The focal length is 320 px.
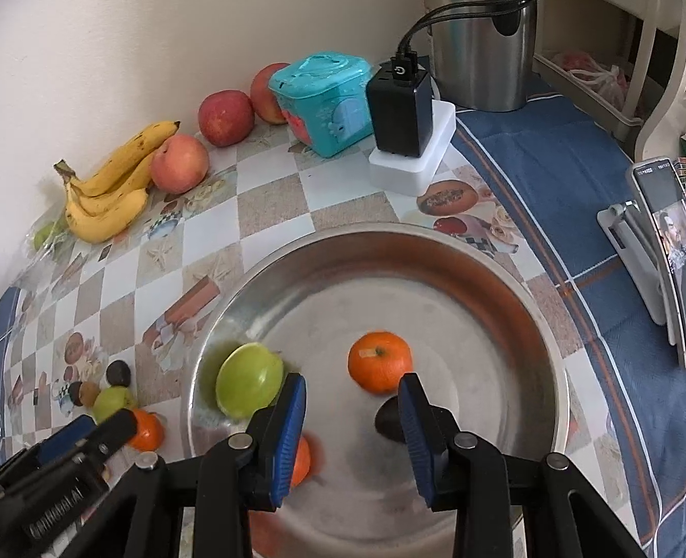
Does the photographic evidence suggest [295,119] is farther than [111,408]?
Yes

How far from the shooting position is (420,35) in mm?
360

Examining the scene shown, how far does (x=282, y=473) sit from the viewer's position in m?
0.07

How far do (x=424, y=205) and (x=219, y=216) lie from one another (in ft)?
0.64

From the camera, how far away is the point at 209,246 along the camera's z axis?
0.28 meters

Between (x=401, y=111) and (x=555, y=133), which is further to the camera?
(x=555, y=133)

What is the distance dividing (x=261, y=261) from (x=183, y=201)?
0.19 m

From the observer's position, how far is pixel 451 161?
265 millimetres

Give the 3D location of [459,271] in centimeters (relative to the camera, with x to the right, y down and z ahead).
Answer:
(7.4, -0.6, 19.0)

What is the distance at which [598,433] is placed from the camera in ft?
0.44

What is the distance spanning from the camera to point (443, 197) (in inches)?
9.74

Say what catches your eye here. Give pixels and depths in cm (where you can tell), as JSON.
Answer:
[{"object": "charger block", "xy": [399, 108], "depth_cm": 19.5}, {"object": "steel bowl", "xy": [453, 277], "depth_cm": 19.4}, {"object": "green fruit", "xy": [247, 380], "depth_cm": 17.5}, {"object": "steel kettle", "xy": [479, 25]}, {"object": "dark fruit", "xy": [388, 423], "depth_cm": 16.0}, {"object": "stand", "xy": [637, 267]}]

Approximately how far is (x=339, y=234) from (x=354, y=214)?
5.4 cm

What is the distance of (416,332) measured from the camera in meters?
0.20

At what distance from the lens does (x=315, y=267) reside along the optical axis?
0.22 metres

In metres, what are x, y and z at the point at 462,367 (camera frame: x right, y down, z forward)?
(0.075, 0.055, 0.181)

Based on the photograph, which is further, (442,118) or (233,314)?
(442,118)

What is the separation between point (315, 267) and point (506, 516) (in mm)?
191
